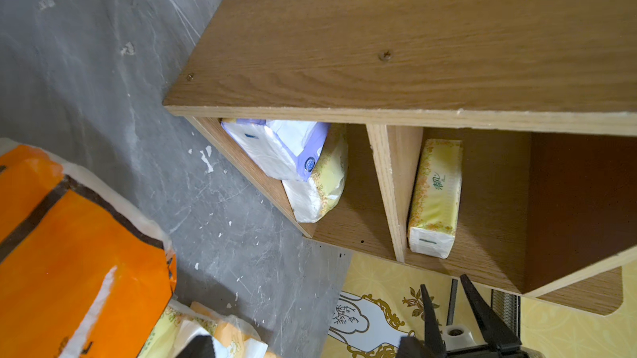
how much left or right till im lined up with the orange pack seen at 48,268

left: 9.4 cm

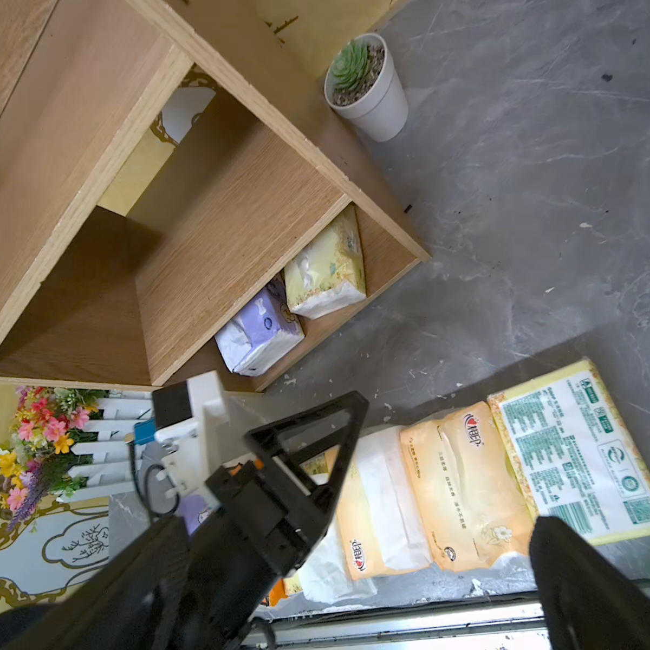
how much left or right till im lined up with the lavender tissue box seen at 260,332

left: 12.1 cm

